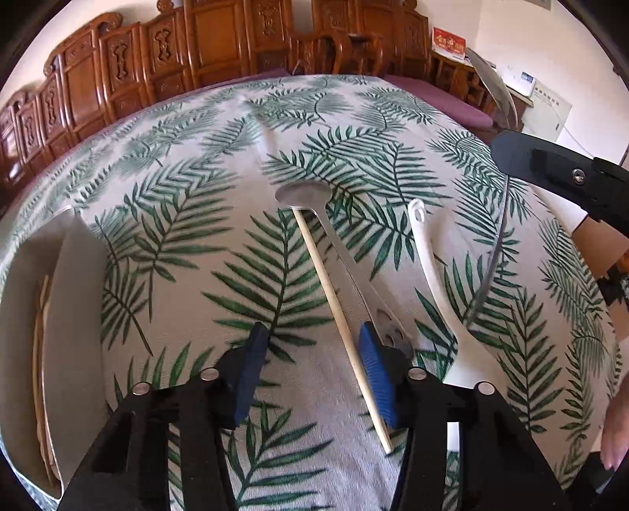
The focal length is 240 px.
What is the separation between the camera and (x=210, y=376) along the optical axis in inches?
2.90

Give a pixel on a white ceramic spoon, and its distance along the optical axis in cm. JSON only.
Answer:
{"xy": [428, 259], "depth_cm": 15.2}

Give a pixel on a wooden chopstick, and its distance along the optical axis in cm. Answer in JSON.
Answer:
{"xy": [334, 302], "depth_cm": 13.7}

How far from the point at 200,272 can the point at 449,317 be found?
0.160m

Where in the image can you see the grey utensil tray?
(66,314)

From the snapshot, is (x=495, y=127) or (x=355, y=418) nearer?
(x=355, y=418)

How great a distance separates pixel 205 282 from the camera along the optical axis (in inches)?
5.61

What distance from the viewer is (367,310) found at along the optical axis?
0.136 meters

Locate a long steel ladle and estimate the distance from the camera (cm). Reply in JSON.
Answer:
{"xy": [304, 194], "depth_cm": 18.4}

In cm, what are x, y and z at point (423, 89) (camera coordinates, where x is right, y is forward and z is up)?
(47.8, 76.2, 77.9)

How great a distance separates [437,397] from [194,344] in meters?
0.123

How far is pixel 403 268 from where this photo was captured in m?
0.152

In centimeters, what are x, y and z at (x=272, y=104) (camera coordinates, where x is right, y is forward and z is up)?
(-6.4, 30.8, 25.2)

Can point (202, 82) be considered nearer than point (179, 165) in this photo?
No

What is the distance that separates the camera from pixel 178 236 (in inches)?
6.38

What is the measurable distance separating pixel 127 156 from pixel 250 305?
1.032 feet

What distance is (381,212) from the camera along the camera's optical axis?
180 millimetres

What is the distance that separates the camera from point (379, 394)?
0.272ft

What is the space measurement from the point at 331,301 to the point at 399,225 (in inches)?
3.30

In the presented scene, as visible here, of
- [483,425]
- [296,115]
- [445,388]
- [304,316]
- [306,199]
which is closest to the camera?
[483,425]

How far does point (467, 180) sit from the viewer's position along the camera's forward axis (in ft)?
0.720
